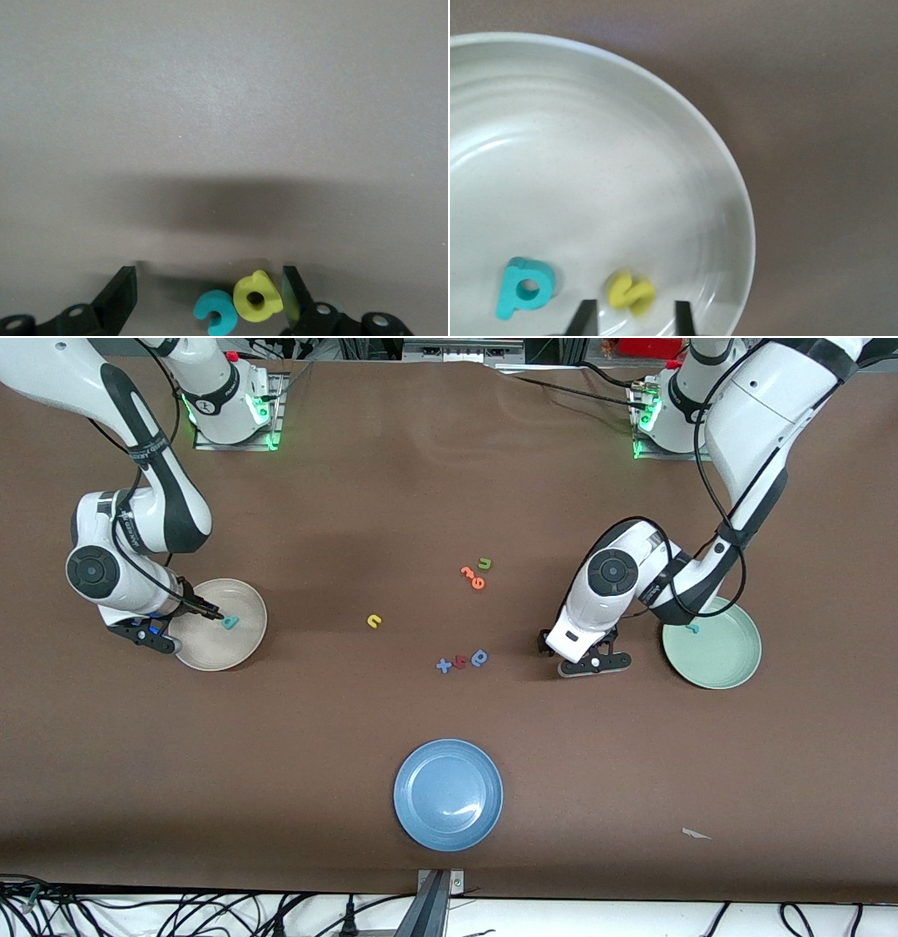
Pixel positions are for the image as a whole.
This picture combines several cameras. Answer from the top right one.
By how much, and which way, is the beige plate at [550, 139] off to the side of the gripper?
3.7 cm left
